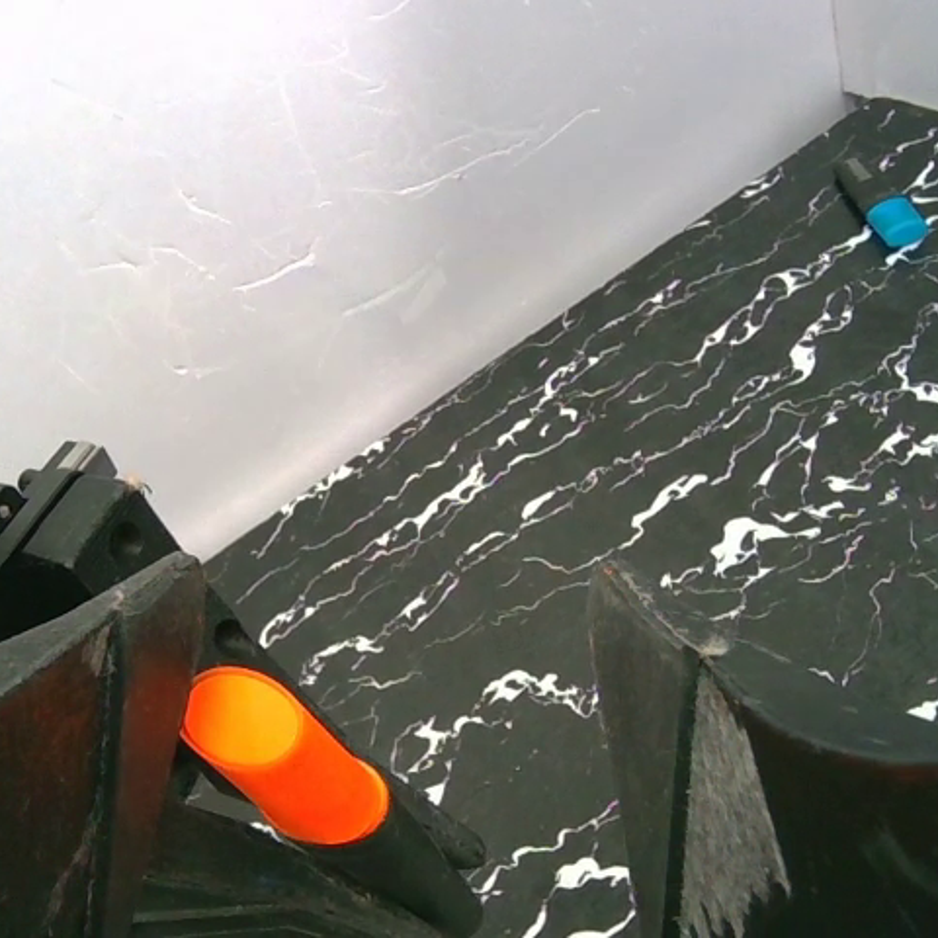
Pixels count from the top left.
From fingertips to the orange cap, what's the distance? Tell me briefly.
Answer: roughly 3.5 cm
